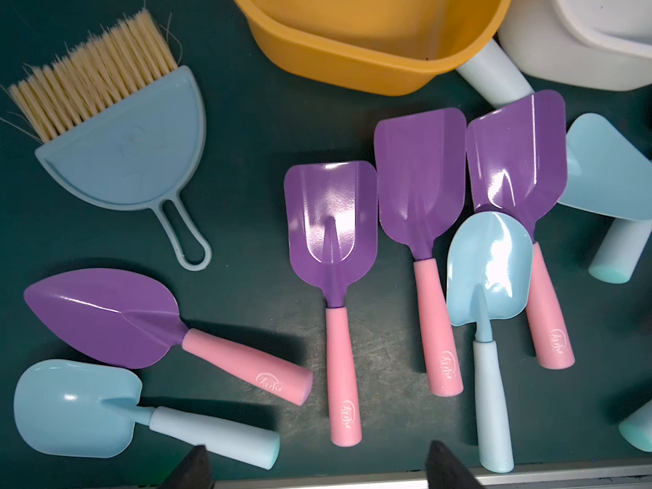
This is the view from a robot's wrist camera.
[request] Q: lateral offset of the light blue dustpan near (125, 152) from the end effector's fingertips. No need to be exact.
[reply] left: 14 cm
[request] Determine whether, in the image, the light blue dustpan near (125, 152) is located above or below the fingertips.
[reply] above
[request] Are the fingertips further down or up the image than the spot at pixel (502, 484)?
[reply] up
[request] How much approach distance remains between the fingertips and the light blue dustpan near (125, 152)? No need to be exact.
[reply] 17 cm
